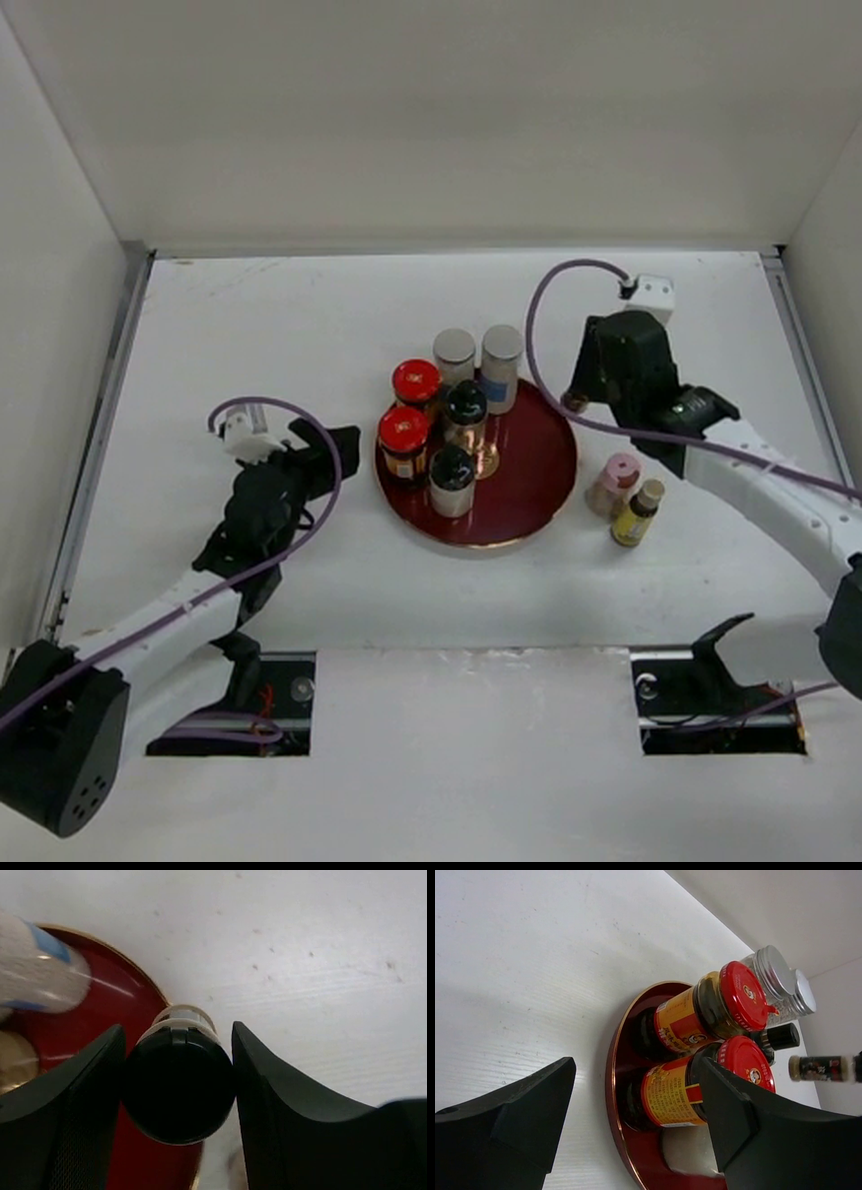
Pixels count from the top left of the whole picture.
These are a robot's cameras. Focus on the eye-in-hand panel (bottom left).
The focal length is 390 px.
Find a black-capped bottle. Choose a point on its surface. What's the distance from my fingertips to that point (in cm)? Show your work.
Where the fingertips would meet: at (177, 1032), depth ≈ 14.9 cm
Black-capped bottle: at (177, 1087), depth ≈ 13.0 cm
Ahead = object depth − fingertip depth = 13.0 − 14.9 = -1.9 cm
Right of the fingertips ≈ 0.0 cm
Down from the fingertips ≈ 1.6 cm
Distance = √(ahead² + right² + down²) = √((-1.9)² + 0.0² + 1.6²) = 2.5 cm
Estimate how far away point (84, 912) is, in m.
0.342
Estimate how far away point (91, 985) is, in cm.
32.8
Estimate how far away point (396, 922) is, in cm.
30.6
